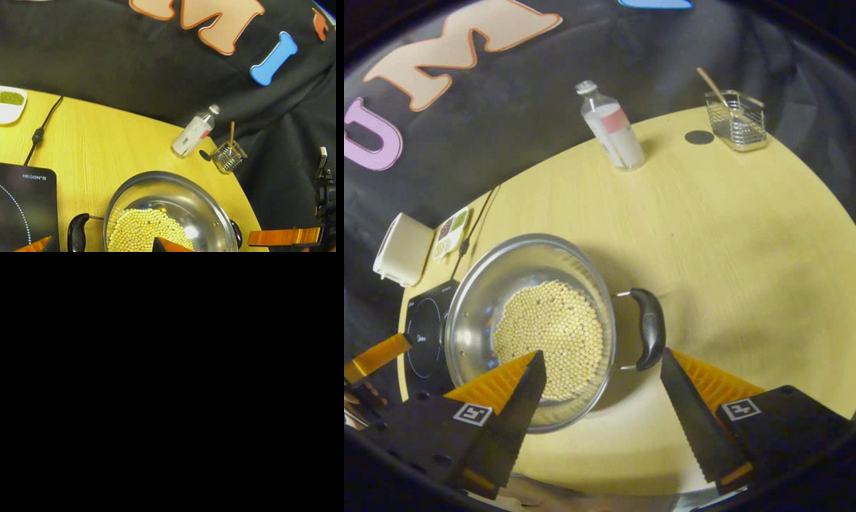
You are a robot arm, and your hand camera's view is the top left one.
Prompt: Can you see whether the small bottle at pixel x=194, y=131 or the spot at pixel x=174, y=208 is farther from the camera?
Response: the small bottle at pixel x=194, y=131

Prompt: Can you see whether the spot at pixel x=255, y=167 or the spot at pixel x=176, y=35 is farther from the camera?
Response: the spot at pixel x=255, y=167

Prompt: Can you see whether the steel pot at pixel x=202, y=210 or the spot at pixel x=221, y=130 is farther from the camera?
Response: the spot at pixel x=221, y=130

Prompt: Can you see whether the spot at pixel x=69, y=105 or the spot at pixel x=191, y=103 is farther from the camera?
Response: the spot at pixel x=191, y=103

